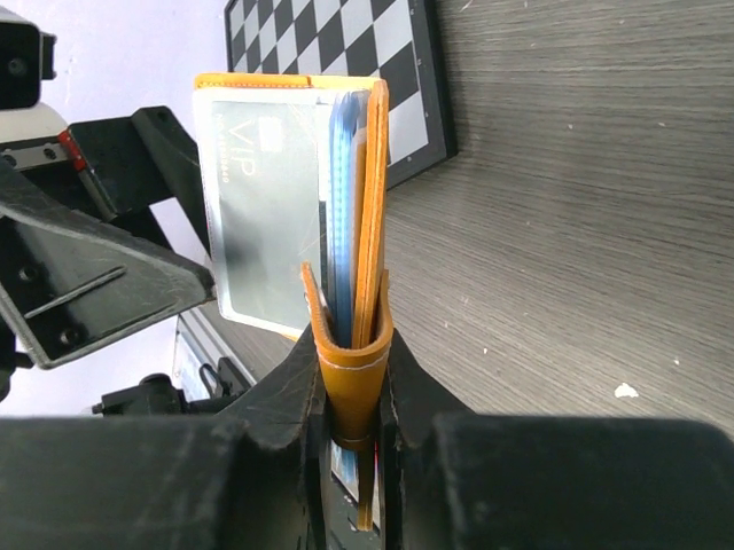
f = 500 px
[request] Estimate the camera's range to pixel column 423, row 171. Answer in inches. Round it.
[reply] 12 in.
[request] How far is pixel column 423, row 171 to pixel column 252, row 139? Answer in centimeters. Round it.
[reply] 16 cm.
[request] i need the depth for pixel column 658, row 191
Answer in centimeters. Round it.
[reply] 21 cm.
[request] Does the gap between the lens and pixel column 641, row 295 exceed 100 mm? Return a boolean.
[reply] True
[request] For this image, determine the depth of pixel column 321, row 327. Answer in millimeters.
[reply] 95 mm.
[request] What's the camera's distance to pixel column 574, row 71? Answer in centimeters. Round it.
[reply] 25 cm.
